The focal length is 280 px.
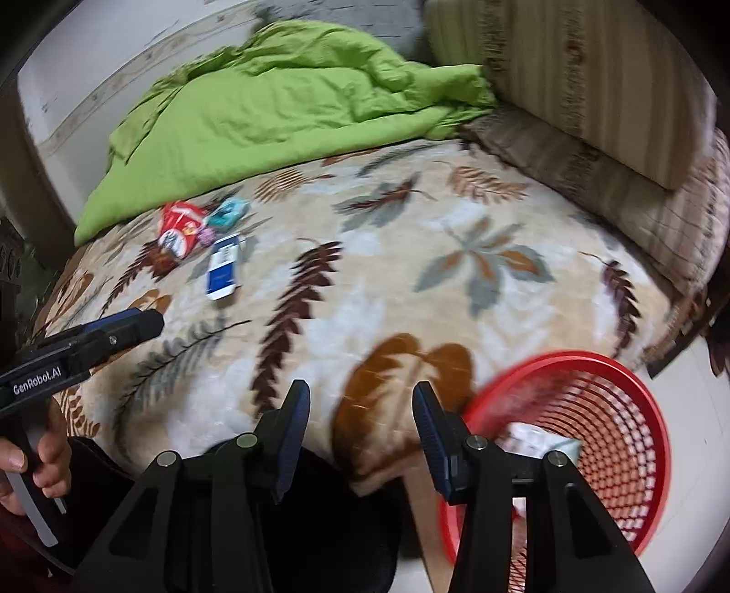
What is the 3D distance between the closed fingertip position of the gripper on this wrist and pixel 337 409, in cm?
8.9

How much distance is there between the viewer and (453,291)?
0.822 ft

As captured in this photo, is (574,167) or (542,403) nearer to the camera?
(542,403)

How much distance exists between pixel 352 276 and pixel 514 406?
192 mm

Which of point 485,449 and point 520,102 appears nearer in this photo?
point 485,449

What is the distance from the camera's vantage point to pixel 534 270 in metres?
0.250

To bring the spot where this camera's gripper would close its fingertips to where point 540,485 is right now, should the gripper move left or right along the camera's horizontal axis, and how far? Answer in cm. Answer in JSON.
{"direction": "right", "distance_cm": 5.2}

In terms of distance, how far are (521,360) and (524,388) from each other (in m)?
0.028

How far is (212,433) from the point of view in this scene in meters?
0.205

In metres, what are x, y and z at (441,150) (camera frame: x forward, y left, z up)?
(0.472, -0.162, 0.329)

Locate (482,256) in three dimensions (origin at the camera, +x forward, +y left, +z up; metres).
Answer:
(0.274, -0.129, 0.063)

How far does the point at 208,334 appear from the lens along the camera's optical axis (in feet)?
0.845

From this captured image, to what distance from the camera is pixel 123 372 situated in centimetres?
24.1

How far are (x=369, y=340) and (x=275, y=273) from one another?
14.2 cm

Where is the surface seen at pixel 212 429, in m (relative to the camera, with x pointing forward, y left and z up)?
(0.206, 0.129, -0.100)

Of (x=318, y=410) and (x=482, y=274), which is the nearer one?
(x=318, y=410)

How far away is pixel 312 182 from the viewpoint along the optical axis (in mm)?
435

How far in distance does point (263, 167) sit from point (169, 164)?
0.270 m

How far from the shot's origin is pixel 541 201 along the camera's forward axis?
1.095 ft

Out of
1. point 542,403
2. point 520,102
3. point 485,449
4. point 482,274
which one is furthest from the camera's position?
point 520,102

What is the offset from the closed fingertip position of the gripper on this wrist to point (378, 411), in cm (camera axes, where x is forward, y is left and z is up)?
(7.6, -1.2, -3.7)

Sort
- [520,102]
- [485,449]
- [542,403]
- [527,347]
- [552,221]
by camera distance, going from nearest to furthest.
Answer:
[485,449] < [542,403] < [527,347] < [552,221] < [520,102]

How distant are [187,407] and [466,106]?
29.19 inches

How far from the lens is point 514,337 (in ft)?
0.709

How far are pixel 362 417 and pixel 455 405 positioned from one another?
0.073m

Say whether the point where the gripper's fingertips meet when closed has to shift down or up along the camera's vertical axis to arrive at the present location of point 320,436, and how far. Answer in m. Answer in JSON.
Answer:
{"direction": "down", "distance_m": 0.059}

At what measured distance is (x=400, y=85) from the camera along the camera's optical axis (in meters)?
0.474
